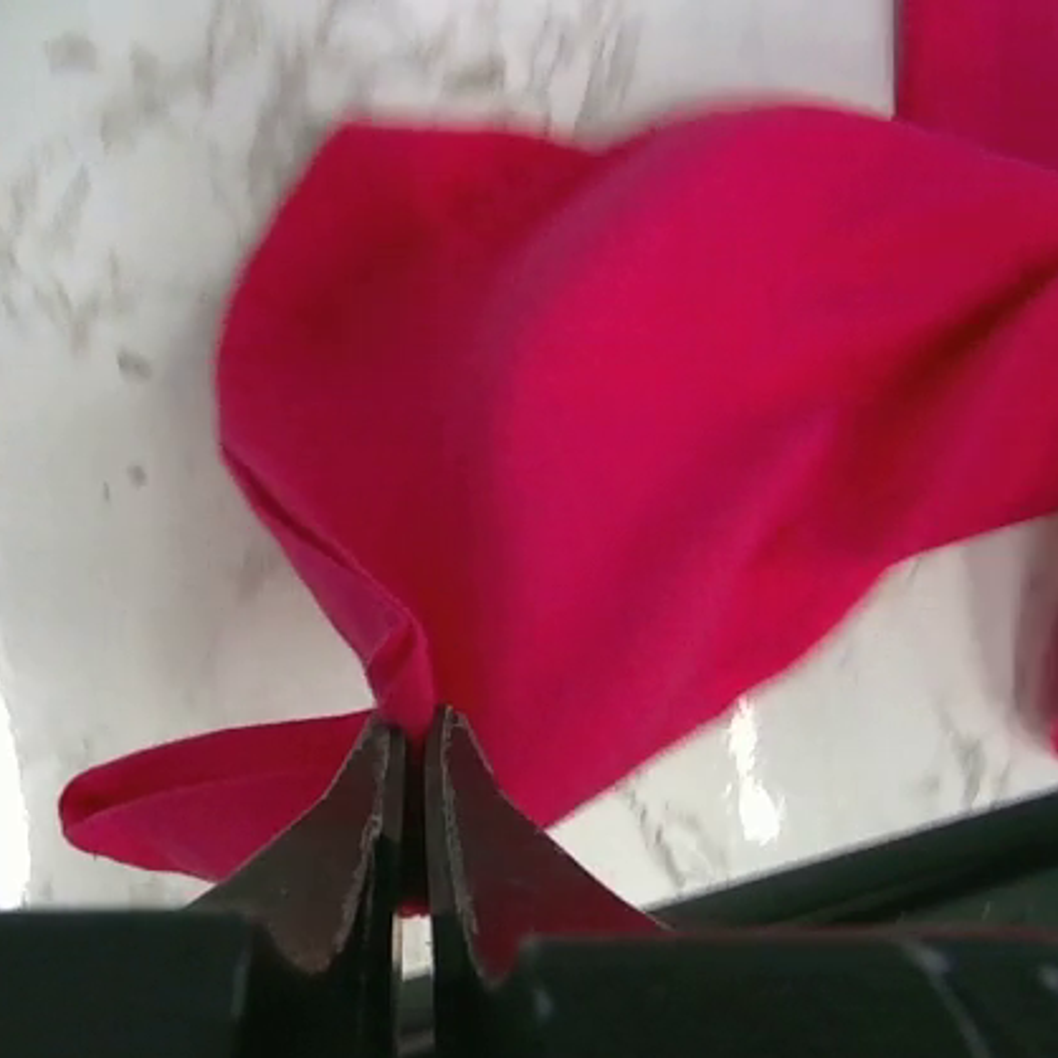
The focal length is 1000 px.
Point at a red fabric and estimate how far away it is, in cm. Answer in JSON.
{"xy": [591, 423], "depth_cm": 30.0}
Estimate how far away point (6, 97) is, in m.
0.287
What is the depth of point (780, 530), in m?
0.348
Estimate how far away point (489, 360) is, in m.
0.292
